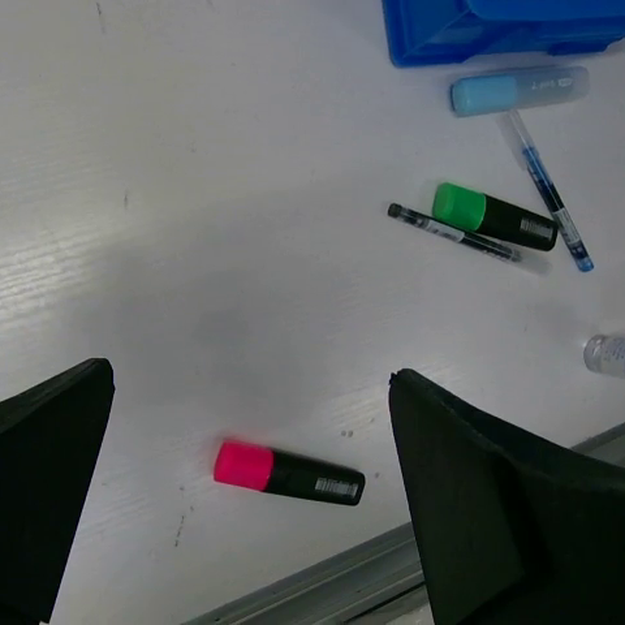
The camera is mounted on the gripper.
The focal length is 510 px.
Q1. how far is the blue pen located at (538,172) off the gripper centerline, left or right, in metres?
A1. 0.207 right

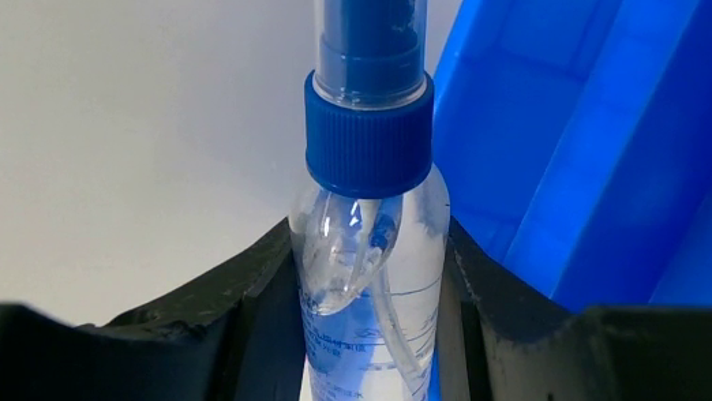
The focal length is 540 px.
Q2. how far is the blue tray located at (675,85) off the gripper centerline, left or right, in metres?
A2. 0.100 right

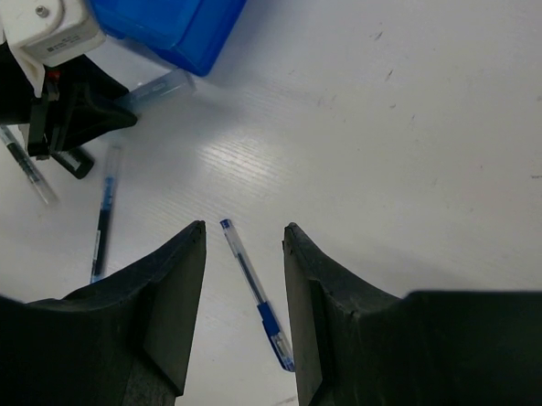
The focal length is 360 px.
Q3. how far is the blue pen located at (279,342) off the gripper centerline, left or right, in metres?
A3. 0.025 right

